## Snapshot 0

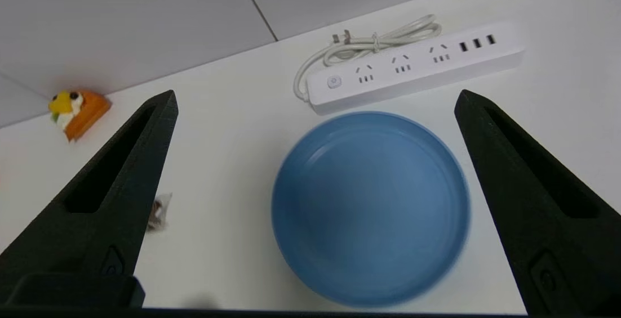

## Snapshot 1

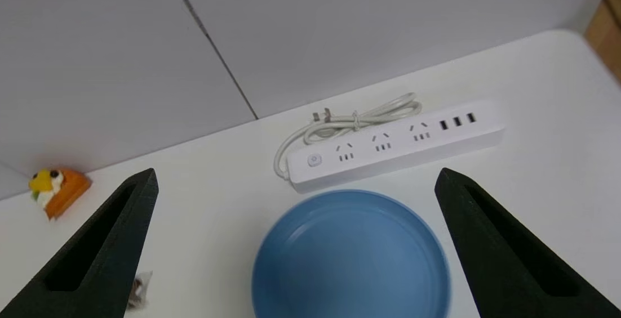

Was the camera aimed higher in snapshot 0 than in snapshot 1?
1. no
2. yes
1
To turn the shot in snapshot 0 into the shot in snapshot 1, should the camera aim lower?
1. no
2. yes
1
